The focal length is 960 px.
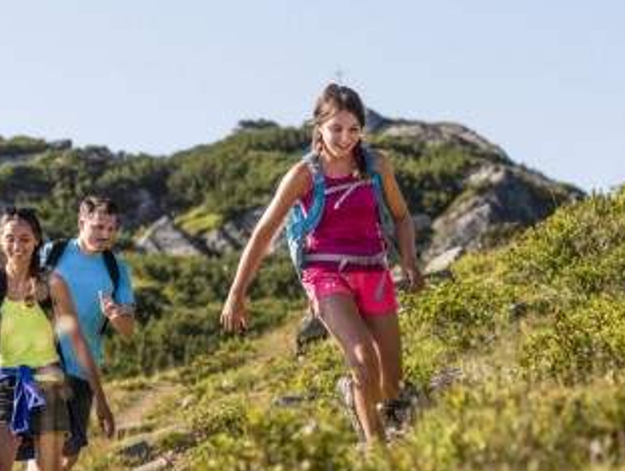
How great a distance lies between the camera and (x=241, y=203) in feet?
151

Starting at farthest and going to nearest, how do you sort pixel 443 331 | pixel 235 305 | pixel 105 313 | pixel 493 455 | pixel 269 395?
pixel 269 395 → pixel 443 331 → pixel 105 313 → pixel 235 305 → pixel 493 455

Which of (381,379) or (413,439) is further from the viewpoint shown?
(381,379)

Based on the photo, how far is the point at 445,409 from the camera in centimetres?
492

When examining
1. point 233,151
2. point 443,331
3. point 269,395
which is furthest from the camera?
point 233,151

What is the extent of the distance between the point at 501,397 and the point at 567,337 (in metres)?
2.42

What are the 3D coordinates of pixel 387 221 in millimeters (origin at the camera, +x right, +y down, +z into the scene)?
(503, -93, 6441)

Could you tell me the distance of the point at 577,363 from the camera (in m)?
6.74

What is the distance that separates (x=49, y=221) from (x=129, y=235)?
12.7 feet

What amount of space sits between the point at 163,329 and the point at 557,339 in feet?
63.8

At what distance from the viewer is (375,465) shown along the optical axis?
4.44 metres

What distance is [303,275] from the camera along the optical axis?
6.03 metres

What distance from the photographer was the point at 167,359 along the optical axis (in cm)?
2402

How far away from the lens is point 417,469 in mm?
4274

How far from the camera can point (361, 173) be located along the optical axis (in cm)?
619

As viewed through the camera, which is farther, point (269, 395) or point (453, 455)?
point (269, 395)

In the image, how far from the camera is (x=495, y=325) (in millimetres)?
10333

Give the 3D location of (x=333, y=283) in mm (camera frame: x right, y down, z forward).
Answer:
(130, 301, 5965)

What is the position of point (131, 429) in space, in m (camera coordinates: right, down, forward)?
(-2.95, 3.16, 15.40)

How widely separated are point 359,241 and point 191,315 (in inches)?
863

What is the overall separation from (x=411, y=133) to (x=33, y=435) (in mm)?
55250

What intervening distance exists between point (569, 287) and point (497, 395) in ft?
19.7

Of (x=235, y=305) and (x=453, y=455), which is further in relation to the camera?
(x=235, y=305)
